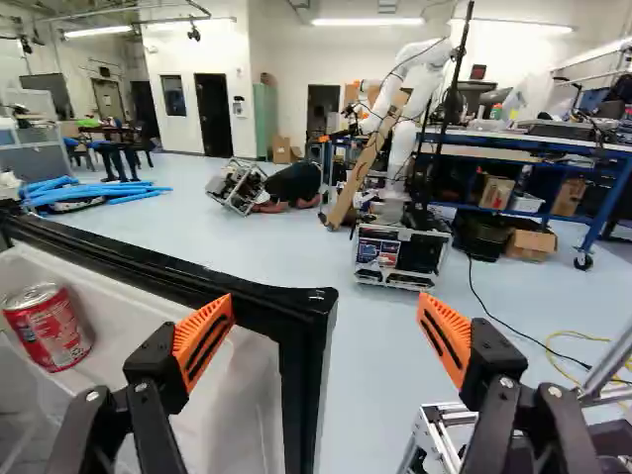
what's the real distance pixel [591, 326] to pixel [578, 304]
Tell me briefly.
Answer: Roughly 0.24m in a straight line.
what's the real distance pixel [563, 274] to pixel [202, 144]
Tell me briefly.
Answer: Roughly 7.81m in a straight line.
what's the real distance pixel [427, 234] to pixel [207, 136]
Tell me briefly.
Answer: Roughly 7.09m in a straight line.
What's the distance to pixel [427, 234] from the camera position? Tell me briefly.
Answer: Close to 1.34m.
